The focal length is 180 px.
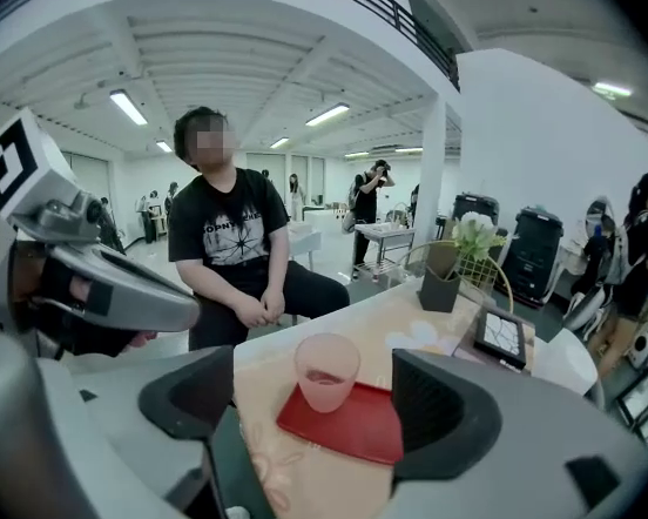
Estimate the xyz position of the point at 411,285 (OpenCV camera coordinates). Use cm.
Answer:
(28.1, 8.4, 54.0)

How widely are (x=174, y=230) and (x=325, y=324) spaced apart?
605 mm

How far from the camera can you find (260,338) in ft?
1.061

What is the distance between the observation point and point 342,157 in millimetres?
4471

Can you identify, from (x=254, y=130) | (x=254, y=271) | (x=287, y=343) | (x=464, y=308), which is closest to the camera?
(x=287, y=343)

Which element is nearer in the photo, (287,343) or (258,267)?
(287,343)

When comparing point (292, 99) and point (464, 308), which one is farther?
point (292, 99)

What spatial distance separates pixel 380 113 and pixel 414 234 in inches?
91.62

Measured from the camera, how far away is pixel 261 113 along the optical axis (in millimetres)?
2587

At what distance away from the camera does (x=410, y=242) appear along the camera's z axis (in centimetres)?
225.2

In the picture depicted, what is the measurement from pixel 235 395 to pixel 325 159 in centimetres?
510.5

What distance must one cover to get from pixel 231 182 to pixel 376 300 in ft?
2.188

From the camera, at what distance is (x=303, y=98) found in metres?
2.261

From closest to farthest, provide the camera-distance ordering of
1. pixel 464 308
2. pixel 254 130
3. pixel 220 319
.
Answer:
pixel 464 308 < pixel 220 319 < pixel 254 130

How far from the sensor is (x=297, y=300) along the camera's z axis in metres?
0.679

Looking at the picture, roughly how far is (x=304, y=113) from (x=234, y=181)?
10.916 feet

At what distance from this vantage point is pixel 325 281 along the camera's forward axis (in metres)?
0.744

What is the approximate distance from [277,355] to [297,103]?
3586 mm

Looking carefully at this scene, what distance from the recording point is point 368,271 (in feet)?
7.511

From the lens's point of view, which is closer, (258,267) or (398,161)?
(258,267)

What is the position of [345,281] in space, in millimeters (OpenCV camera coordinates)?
(286, 285, 2314)

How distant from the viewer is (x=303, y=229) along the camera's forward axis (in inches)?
74.27

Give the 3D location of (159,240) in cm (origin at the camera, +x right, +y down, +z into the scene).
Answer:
(-430.6, -51.8, 354.9)
